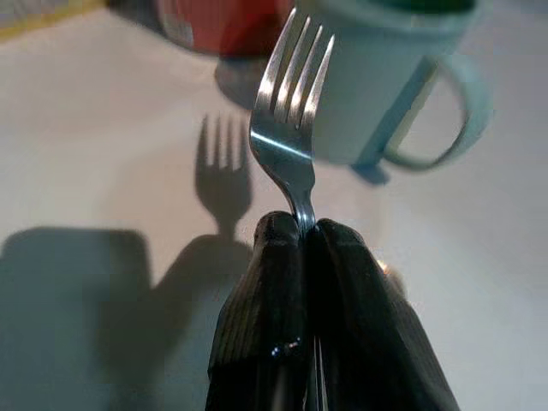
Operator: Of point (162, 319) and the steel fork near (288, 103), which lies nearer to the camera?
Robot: the steel fork near (288, 103)
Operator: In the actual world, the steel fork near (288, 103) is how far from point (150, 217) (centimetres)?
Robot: 9.1 cm
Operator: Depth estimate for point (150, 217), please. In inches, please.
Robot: 6.6 in
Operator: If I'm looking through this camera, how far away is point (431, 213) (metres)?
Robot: 0.193 m
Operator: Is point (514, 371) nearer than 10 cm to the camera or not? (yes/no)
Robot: no
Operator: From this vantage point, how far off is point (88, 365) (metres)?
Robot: 0.129 m
